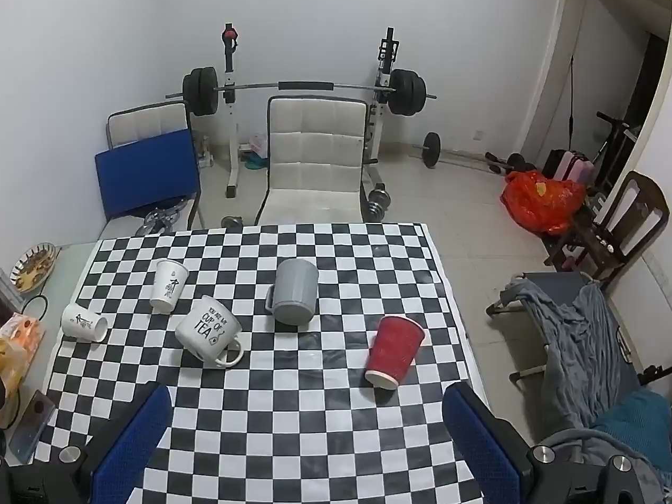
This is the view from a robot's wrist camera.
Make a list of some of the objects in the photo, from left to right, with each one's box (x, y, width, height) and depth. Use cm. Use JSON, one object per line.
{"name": "white ceramic mug", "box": [61, 303, 48, 39], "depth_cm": 54.3}
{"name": "white chair", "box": [100, 102, 105, 137], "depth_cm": 117.6}
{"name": "white ceramic mug", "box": [150, 259, 39, 55], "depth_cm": 62.3}
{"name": "black barbell", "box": [166, 66, 271, 50], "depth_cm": 171.7}
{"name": "white ceramic mug", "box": [176, 296, 69, 72], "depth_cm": 52.8}
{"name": "white chair", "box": [255, 96, 112, 129], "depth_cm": 126.9}
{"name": "gray mug", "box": [265, 258, 54, 68], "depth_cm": 58.2}
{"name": "red paper cup", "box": [364, 315, 61, 75], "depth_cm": 53.9}
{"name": "black barbell", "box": [413, 132, 121, 43], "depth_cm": 236.1}
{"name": "red plastic bag", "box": [501, 170, 85, 65], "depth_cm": 182.2}

